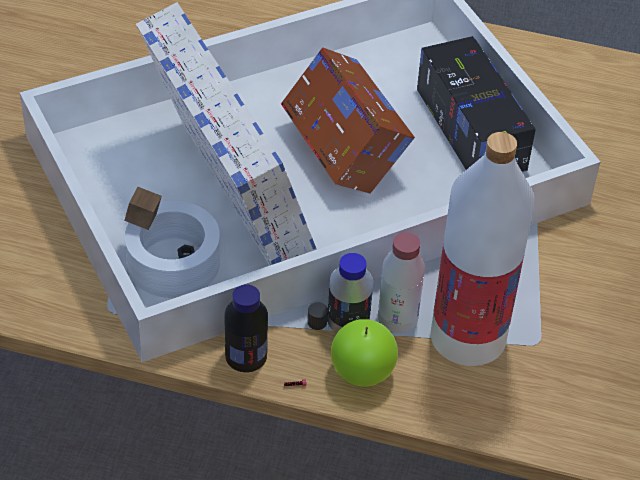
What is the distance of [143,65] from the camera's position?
6.412 ft

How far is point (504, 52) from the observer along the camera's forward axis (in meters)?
1.995

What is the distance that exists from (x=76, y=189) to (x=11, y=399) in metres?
0.814

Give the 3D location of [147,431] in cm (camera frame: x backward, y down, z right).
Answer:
(-248.6, 31.0, -27.9)

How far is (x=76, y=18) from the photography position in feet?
6.970

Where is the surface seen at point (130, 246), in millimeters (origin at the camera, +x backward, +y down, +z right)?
(-1778, 8, -219)

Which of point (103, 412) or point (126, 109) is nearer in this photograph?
point (126, 109)

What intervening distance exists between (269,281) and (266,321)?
0.065 meters

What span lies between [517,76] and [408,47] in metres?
0.200

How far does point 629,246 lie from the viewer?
187.6cm

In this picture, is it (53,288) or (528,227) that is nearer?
(528,227)

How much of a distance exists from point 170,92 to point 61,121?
164 mm

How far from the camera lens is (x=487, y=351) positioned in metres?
1.728

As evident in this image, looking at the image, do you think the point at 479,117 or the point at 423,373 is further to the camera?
the point at 479,117

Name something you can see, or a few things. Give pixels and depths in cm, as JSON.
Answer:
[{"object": "cap", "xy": [317, 316], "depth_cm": 175.4}]

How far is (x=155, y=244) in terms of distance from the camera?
1846 millimetres

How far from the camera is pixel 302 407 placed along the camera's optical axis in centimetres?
169.7

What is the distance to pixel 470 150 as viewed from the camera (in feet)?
6.292
